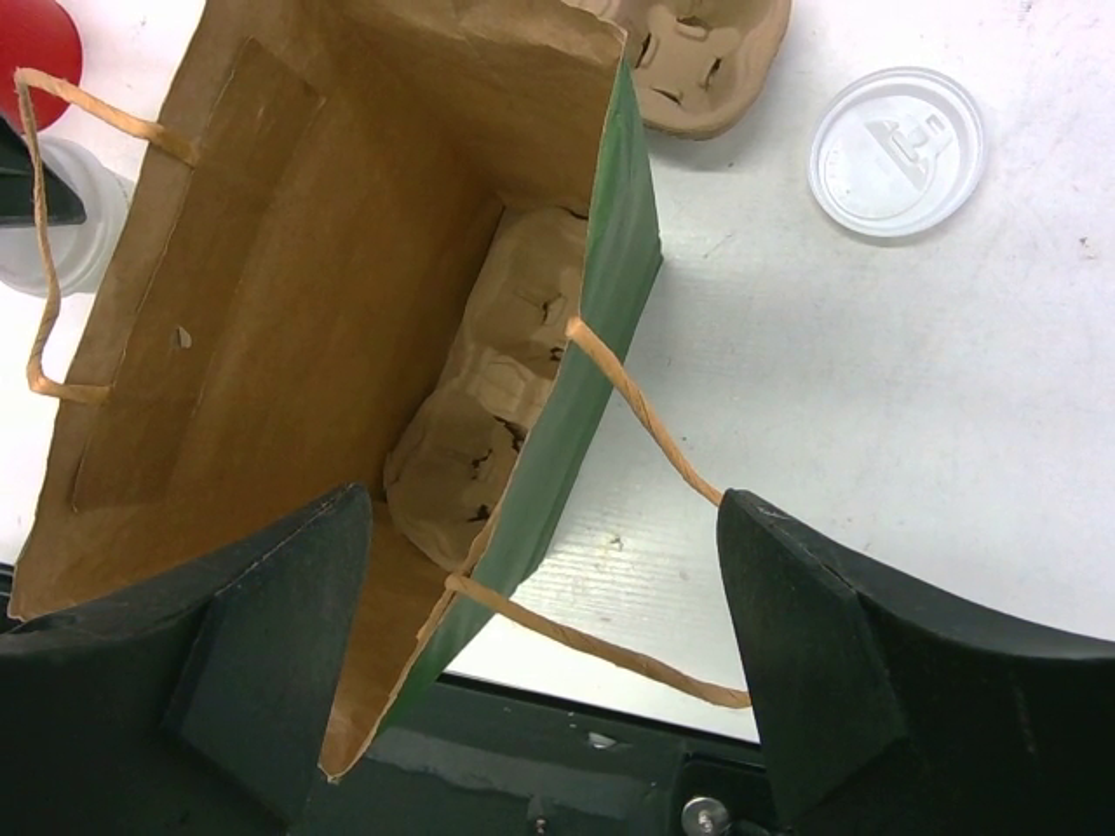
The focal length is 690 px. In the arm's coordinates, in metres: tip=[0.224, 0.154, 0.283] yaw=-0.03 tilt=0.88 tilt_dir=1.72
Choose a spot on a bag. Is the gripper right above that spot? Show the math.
Bag: pixel (342, 152)
Going straight down, the gripper lands at: (641, 445)
Offset right in the image ~ -0.100 m
Offset up in the image ~ 0.118 m
Image right, in the arm's axes = (cos(yaw), sin(yaw)) = (cos(-0.03), sin(-0.03)) = (1.000, -0.030)
Image up, in the arm's axes = (-sin(yaw), cos(yaw)) = (0.030, 1.000)
Move = offset right * image right + offset up * image up = -0.100 * (1.000, -0.030) + 0.118 * (0.030, 1.000) = (-0.096, 0.121) m
Target = tip + move = (0.224, 0.154) + (-0.096, 0.121) = (0.128, 0.275) m
Distance to move = sqrt((-0.096)**2 + 0.121**2) = 0.154 m
Lined up (within 0.02 m)? 0.154 >= 0.02, so no
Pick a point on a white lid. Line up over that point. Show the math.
White lid: pixel (896, 161)
Going straight down, the gripper lands at: (641, 445)
Offset right in the image ~ 0.145 m
Offset up in the image ~ 0.166 m
Image right, in the arm's axes = (cos(yaw), sin(yaw)) = (cos(-0.03), sin(-0.03)) = (1.000, -0.030)
Image up, in the arm's axes = (-sin(yaw), cos(yaw)) = (0.030, 1.000)
Move = offset right * image right + offset up * image up = 0.145 * (1.000, -0.030) + 0.166 * (0.030, 1.000) = (0.150, 0.162) m
Target = tip + move = (0.224, 0.154) + (0.150, 0.162) = (0.374, 0.316) m
Distance to move = sqrt(0.150**2 + 0.162**2) = 0.221 m
Lined up already (within 0.02 m)? 0.221 >= 0.02, so no
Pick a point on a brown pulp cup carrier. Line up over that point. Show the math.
Brown pulp cup carrier: pixel (699, 53)
Going straight down, the gripper lands at: (641, 445)
Offset right in the image ~ 0.034 m
Offset up in the image ~ 0.233 m
Image right, in the arm's axes = (cos(yaw), sin(yaw)) = (cos(-0.03), sin(-0.03)) = (1.000, -0.030)
Image up, in the arm's axes = (-sin(yaw), cos(yaw)) = (0.030, 1.000)
Move = offset right * image right + offset up * image up = 0.034 * (1.000, -0.030) + 0.233 * (0.030, 1.000) = (0.041, 0.232) m
Target = tip + move = (0.224, 0.154) + (0.041, 0.232) = (0.265, 0.386) m
Distance to move = sqrt(0.041**2 + 0.232**2) = 0.236 m
Lined up already (within 0.02 m)? 0.236 >= 0.02, so no
